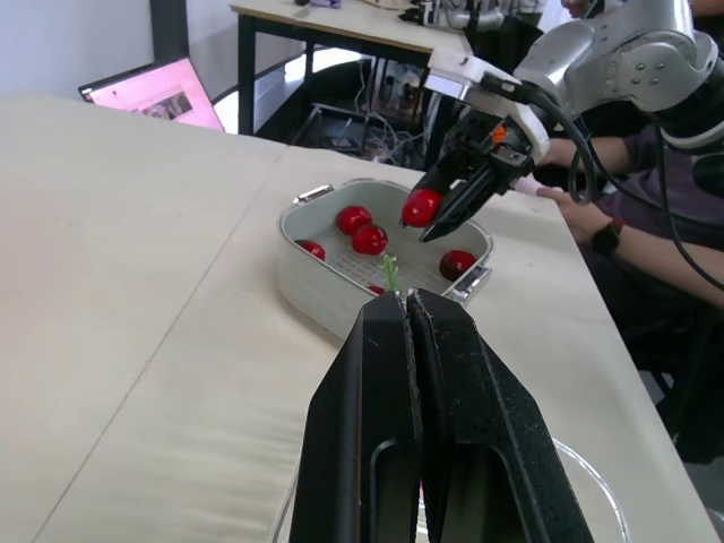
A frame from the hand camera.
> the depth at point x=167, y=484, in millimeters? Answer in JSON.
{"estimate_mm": 245}
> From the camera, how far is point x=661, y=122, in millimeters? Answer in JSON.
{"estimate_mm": 328}
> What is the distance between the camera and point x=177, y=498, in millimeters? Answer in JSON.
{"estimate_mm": 241}
